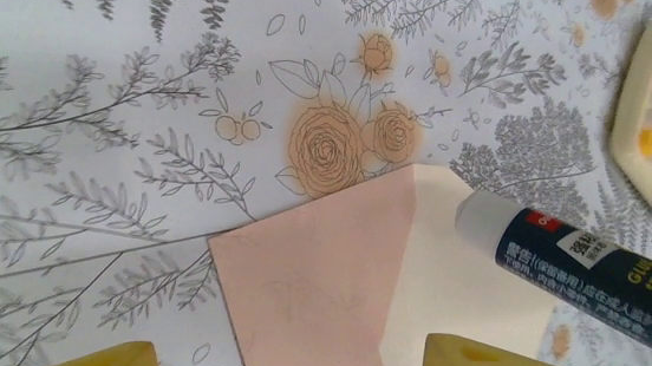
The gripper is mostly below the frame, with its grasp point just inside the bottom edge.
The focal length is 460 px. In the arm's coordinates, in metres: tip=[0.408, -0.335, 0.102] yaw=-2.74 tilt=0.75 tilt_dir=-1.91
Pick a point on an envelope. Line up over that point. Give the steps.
Envelope: pixel (310, 298)
Spot straight below the gripper: (163, 306)
Gap right in the picture ~ 0.062 m
Gap up in the picture ~ -0.002 m
Picture right, in the arm's axes = (cos(yaw), sin(yaw)) = (cos(-2.74), sin(-2.74)) = (-0.920, -0.391)
Picture up, in the arm's axes = (-sin(yaw), cos(yaw)) = (0.391, -0.920)
Move = gap right * picture right + gap up * picture up = 0.062 * (-0.920, -0.391) + (-0.002) * (0.391, -0.920) = (-0.058, -0.022) m
Target = tip + move = (0.408, -0.335) + (-0.058, -0.022) = (0.350, -0.357) m
Length of the move = sqrt((-0.058)**2 + (-0.022)**2) = 0.062 m
Lined up to begin with (within 0.02 m)? 0.062 >= 0.02, so no
